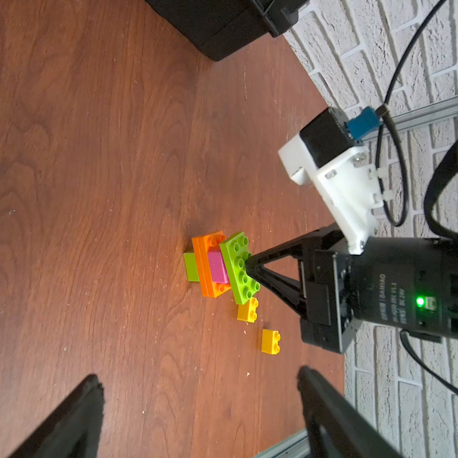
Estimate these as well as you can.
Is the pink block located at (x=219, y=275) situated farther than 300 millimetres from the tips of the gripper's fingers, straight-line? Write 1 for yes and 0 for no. 0
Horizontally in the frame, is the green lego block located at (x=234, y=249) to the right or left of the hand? Right.
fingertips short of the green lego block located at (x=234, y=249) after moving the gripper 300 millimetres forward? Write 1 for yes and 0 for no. 0
